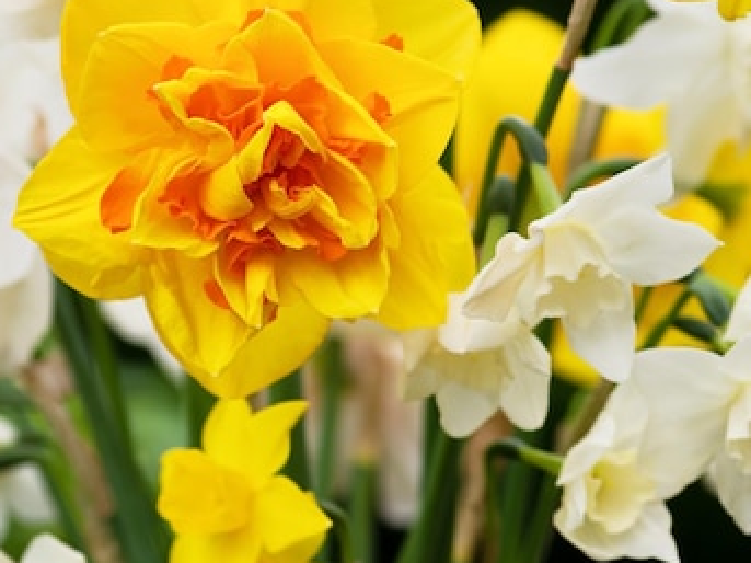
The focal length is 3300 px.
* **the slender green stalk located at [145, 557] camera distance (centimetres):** 83
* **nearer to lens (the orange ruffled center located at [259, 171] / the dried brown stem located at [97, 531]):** orange ruffled center
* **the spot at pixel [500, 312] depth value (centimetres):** 69
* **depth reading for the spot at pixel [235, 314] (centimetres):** 69
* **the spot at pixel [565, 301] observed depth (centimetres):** 70
